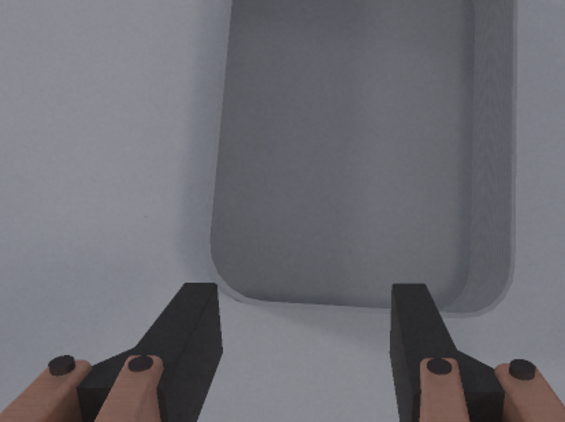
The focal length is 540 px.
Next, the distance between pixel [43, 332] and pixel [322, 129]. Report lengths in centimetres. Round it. Around 25 centimeters, point to point.
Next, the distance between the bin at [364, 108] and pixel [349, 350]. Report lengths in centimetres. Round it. Around 19 centimeters, point to point.
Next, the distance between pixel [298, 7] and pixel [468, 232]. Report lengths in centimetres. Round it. Around 23 centimeters, point to point.
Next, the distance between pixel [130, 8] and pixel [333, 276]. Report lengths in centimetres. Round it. Around 26 centimeters, point to point.
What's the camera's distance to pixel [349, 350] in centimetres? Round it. About 41 centimeters from the camera.
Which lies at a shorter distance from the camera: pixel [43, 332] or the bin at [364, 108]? Pixel [43, 332] is closer to the camera.
